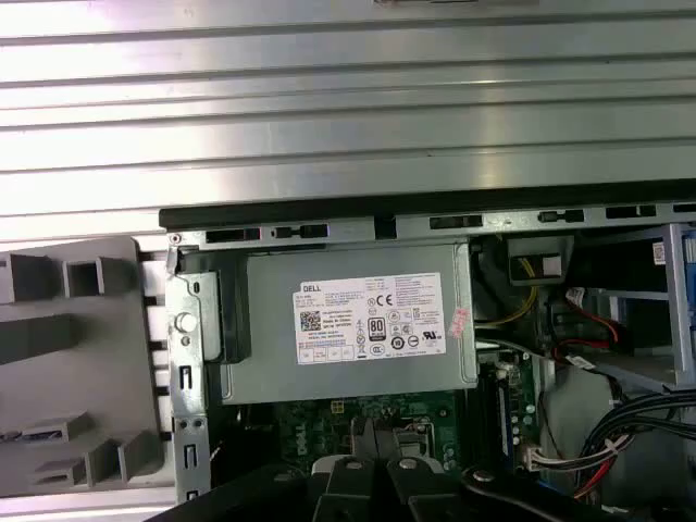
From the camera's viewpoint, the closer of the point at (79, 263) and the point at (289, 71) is the point at (79, 263).
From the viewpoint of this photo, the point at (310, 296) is 8.8 inches away.
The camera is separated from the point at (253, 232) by 8.5 inches.
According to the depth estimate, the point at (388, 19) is 15.3 inches from the camera.
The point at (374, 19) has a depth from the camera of 15.3 inches.
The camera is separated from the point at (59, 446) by 14.4 inches.
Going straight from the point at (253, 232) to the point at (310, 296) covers 1.7 inches.
